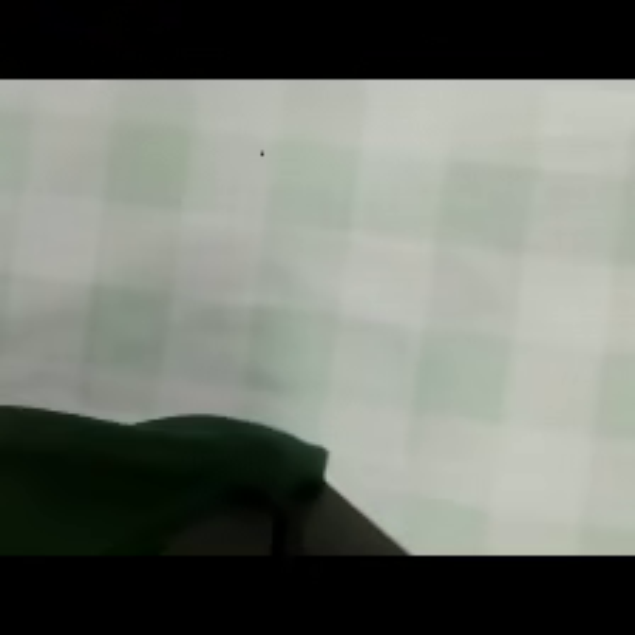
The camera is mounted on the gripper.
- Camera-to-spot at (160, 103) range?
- It's roughly 0.32 meters from the lens.
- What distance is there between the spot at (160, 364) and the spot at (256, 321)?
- Best guess: 0.05 meters.
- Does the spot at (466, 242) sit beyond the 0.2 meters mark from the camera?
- yes
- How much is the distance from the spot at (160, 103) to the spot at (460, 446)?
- Roughly 0.22 meters.
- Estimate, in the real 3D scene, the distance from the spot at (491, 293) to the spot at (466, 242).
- Around 0.03 meters.
